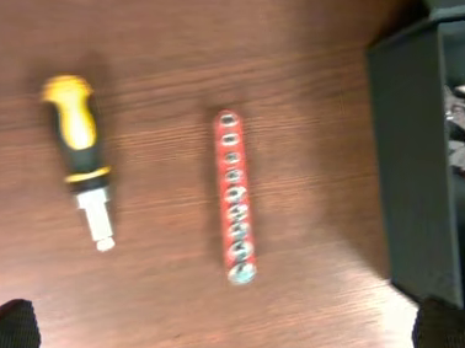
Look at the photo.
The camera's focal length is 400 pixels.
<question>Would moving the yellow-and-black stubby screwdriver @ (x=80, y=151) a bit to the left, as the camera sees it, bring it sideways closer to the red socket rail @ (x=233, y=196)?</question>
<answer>no</answer>
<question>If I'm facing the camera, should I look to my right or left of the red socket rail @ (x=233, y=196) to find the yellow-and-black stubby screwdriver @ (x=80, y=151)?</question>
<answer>right</answer>
